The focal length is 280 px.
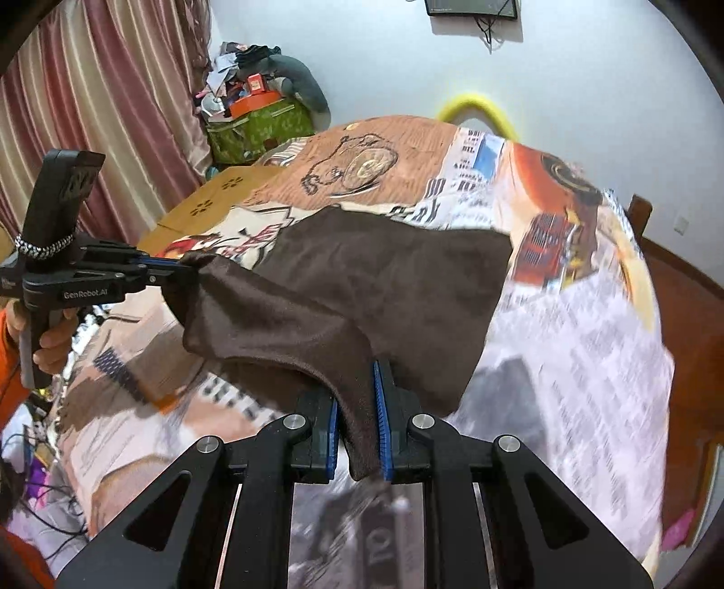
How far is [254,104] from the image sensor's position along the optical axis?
1151mm

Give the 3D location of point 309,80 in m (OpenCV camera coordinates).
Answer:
(-0.255, -1.235, 1.201)

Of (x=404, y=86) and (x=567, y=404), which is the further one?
(x=404, y=86)

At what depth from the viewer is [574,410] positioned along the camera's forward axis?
0.139 meters

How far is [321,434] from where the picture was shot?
7.6 centimetres

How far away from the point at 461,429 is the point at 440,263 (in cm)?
14.0

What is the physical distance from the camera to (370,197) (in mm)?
462

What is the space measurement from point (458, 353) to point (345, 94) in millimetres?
1628

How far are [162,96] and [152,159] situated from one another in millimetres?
451

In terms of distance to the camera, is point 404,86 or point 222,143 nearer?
point 404,86

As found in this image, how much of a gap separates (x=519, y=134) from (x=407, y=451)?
1.416 m

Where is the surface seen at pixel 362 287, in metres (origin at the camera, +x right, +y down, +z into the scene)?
(0.007, -0.011, 0.242)

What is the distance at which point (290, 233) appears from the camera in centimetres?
32.2

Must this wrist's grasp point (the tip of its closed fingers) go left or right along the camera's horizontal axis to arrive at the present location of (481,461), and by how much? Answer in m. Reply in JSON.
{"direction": "right", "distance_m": 0.034}

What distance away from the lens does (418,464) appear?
0.064 metres

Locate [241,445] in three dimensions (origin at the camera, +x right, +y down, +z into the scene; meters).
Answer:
(-0.034, 0.043, 0.071)

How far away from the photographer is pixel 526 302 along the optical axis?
0.711 ft

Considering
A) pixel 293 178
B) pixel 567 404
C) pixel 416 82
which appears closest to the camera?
pixel 567 404

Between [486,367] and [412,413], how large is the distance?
131 millimetres

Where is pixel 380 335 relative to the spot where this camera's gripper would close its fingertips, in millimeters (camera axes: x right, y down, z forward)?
(19, -10, 86)

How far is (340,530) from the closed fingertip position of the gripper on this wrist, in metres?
0.107

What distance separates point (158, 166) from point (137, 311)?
1.459m

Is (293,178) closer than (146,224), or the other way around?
(293,178)

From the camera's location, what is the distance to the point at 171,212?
2.481 ft

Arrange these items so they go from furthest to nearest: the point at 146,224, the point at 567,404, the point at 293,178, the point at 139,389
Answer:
1. the point at 146,224
2. the point at 293,178
3. the point at 139,389
4. the point at 567,404

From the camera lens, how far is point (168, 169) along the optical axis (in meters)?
1.288

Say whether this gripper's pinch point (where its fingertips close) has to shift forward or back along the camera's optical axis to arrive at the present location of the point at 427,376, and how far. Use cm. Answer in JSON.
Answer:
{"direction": "forward", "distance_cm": 5.5}
